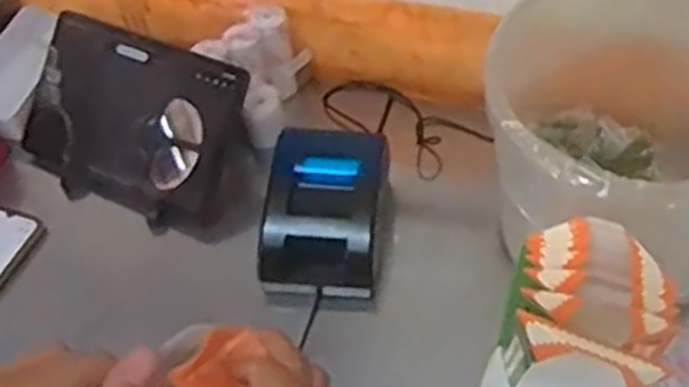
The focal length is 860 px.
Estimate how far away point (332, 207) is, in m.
0.824
